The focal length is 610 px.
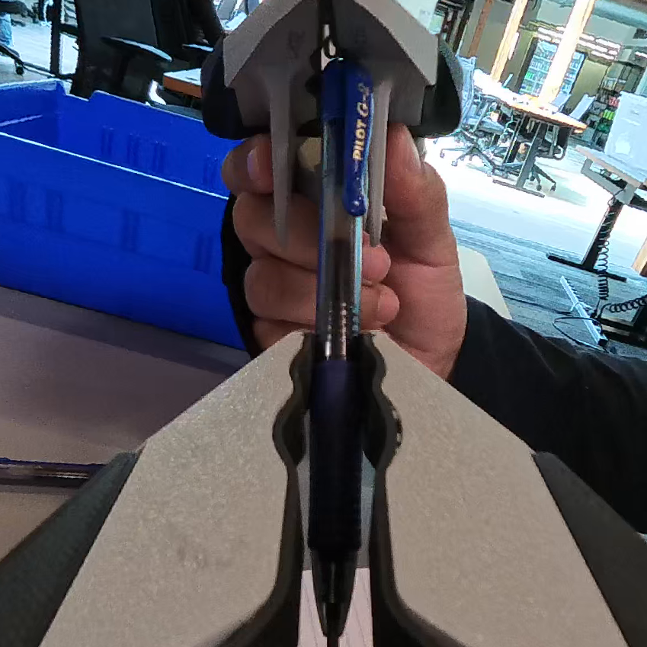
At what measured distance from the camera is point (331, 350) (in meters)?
0.13

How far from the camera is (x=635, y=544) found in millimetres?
76

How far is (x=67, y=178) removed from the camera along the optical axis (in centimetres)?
37.5

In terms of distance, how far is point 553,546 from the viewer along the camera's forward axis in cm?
7.6

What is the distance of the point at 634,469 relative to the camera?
1.045ft

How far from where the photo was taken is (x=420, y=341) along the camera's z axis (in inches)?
10.44

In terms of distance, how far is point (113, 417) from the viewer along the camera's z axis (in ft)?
1.05

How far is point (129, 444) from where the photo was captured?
306 millimetres

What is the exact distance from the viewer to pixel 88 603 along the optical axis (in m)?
0.07
